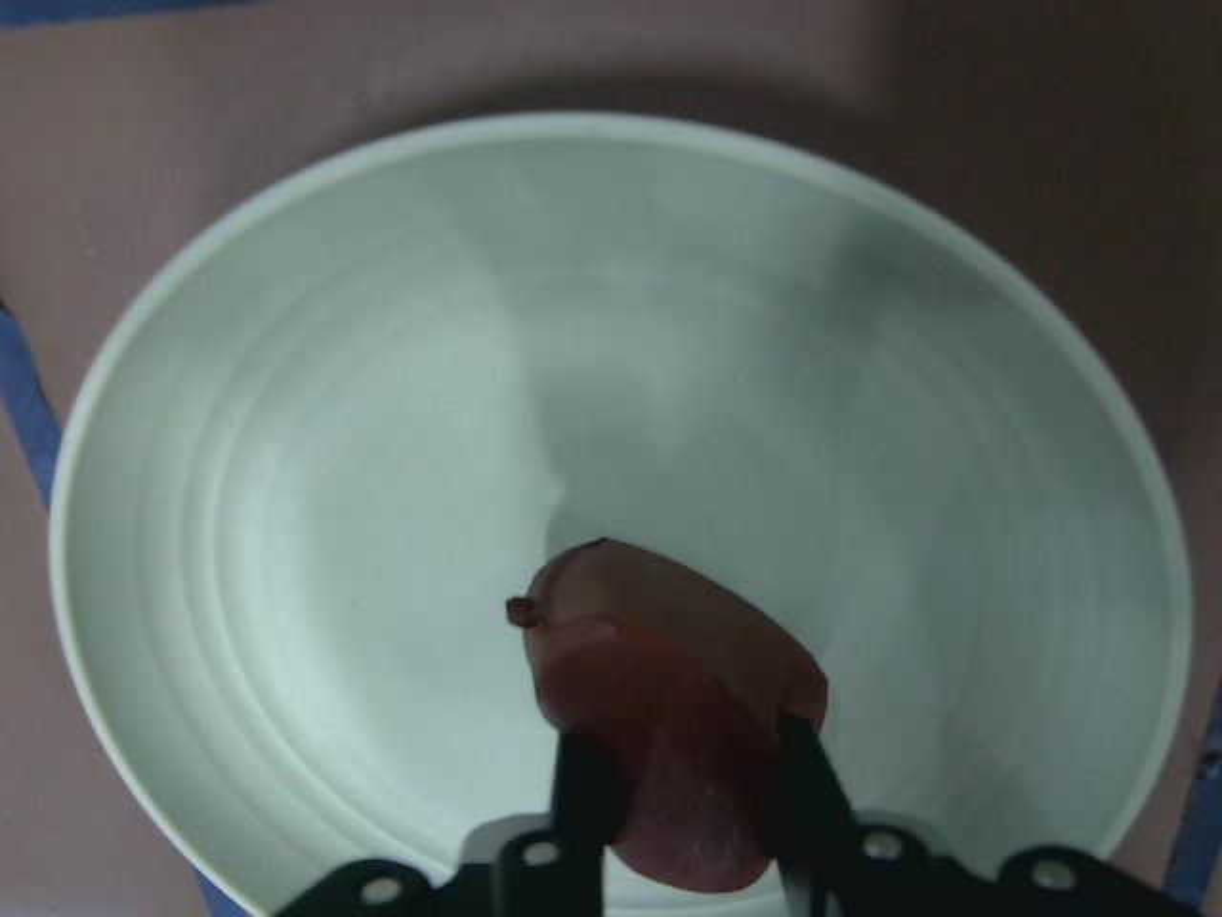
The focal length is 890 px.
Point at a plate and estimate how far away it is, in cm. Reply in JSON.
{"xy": [485, 344], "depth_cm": 16.5}
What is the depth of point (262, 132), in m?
0.159
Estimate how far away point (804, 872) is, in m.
0.126
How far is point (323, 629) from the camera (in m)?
0.195
